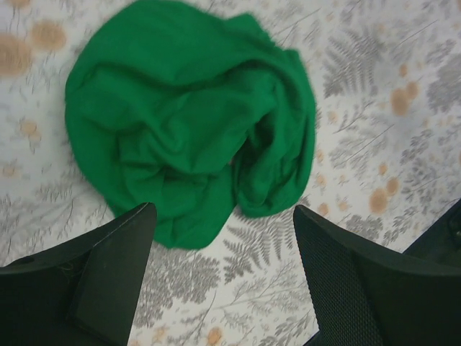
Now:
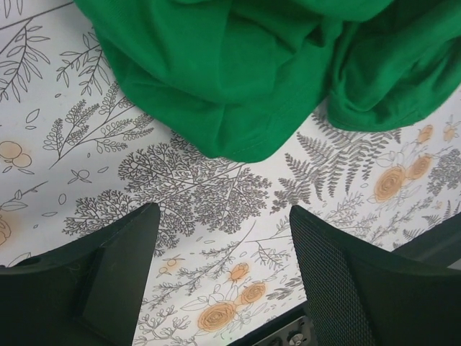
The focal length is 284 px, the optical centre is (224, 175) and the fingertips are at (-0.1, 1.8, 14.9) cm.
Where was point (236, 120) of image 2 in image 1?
[181, 225]
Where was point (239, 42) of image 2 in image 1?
[170, 190]
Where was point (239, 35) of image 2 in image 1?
[170, 187]
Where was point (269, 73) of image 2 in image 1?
[191, 198]
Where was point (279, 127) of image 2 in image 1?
[210, 224]
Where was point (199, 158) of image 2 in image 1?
[167, 252]
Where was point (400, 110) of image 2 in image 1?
[278, 201]
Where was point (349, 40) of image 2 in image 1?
[237, 171]
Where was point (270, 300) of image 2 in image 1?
out of view
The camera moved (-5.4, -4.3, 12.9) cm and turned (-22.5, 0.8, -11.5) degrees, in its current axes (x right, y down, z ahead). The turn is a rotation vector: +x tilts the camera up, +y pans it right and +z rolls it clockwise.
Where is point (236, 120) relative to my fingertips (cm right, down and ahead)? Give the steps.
Match in image 1: (181, 225)
Lens distortion: small
Without the rotation = (181, 225) rotated by (22.5, -0.8, 11.5) degrees = (178, 102)
Shift in x = 178 - 236 = -58 px
Pixels from centre = 178 - 224 = -46 px
Depth = (focal length * move right - pixels from centre * move ahead) / shift = (284 * (-5.4) - (-46) * 12.9) / (-58) = (-1533.6 - (-593.4)) / (-58) = -940.2 / (-58) = 16.2 cm
Right of the camera = (x - centre x) * depth / focal length = (236 - 224) * 16.2 / 284 = 0.7 cm
Down from the camera = (y - centre y) * depth / focal length = (120 - 175) * 16.2 / 284 = -3.1 cm
Offset = (right, down, depth) - fingertips = (0.7, -3.1, 16.2) - (-0.1, 1.8, 14.9) = (0.8, -4.9, 1.3) cm
Would the fingertips close on that exact spot? no
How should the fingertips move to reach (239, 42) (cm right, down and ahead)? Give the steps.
Match in image 1: (170, 190)
Lens distortion: small
Without the rotation = (170, 190) rotated by (22.5, -0.8, 11.5) degrees = (172, 62)
Shift in x = 172 - 239 = -67 px
Pixels from centre = 172 - 224 = -52 px
Depth = (focal length * move right - pixels from centre * move ahead) / shift = (284 * (-5.4) - (-52) * 12.9) / (-67) = (-1533.6 - (-670.8)) / (-67) = -862.8 / (-67) = 12.9 cm
Right of the camera = (x - centre x) * depth / focal length = (239 - 224) * 12.9 / 284 = 0.7 cm
Down from the camera = (y - centre y) * depth / focal length = (42 - 175) * 12.9 / 284 = -6.0 cm
Offset = (right, down, depth) - fingertips = (0.7, -6.0, 12.9) - (-0.1, 1.8, 14.9) = (0.8, -7.8, -2.0) cm
Would the fingertips close on that exact spot? no
